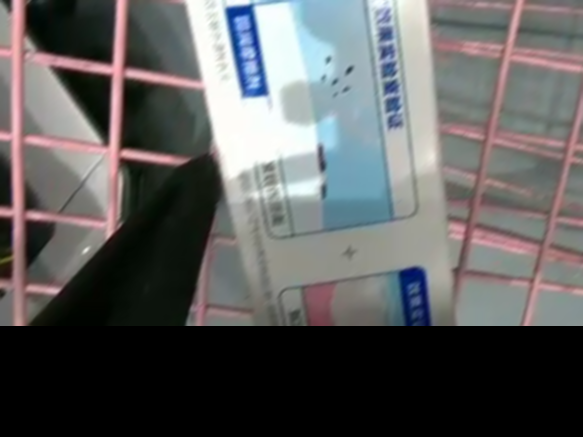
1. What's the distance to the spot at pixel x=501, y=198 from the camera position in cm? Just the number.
74.9
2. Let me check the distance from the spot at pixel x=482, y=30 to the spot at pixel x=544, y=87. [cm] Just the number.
11.4
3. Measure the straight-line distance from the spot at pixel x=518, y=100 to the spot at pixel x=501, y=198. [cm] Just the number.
13.5
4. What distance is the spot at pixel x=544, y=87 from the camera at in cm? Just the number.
72.0
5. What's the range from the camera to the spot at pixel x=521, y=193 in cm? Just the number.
73.5
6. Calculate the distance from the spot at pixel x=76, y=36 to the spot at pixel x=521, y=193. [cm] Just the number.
58.1
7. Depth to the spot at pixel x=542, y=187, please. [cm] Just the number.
73.6
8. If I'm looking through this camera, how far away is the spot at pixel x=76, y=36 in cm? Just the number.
69.2
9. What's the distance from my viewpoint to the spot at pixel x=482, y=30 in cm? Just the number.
72.0
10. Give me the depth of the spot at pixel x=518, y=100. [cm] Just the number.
73.2
